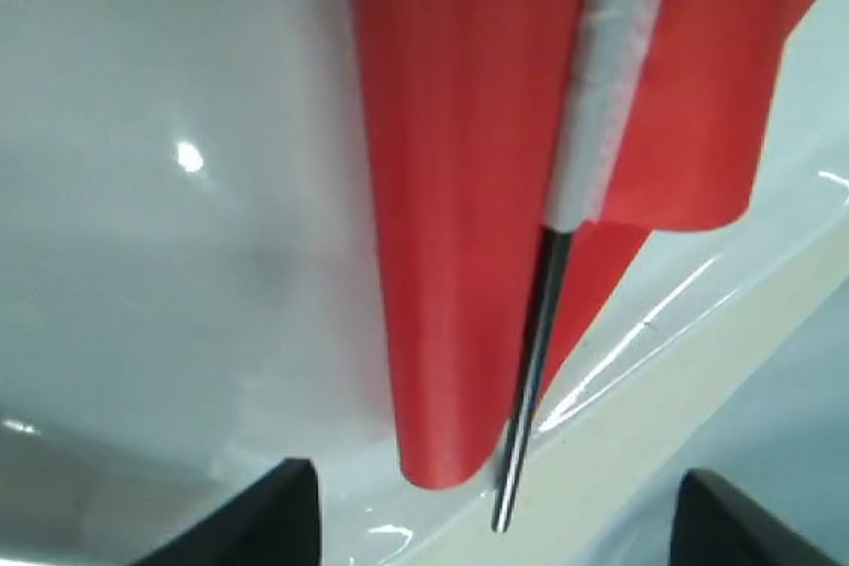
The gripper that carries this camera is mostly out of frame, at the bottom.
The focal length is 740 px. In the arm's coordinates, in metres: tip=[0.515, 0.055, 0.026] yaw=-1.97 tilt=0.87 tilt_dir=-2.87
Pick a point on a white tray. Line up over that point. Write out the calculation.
White tray: at (152, 303)
Going straight down, the gripper lands at: (348, 349)
Offset right in the image ≈ -0.024 m
Offset up in the image ≈ 0.032 m
Image right, in the arm's axes = (cos(yaw), sin(yaw)) = (cos(-1.97), sin(-1.97)) = (-0.389, -0.921)
Image up, in the arm's axes = (-sin(yaw), cos(yaw)) = (0.921, -0.389)
Move = offset right × image right + offset up × image up = -0.024 × (-0.389, -0.921) + 0.032 × (0.921, -0.389) = (0.039, 0.010) m
New position = tip + move = (0.515, 0.055) + (0.039, 0.010) = (0.554, 0.065) m
Length of the move = √(0.039² + 0.010²) = 0.040 m
Already lined up (within 0.02 m)? 0.040 ≥ 0.02, so no
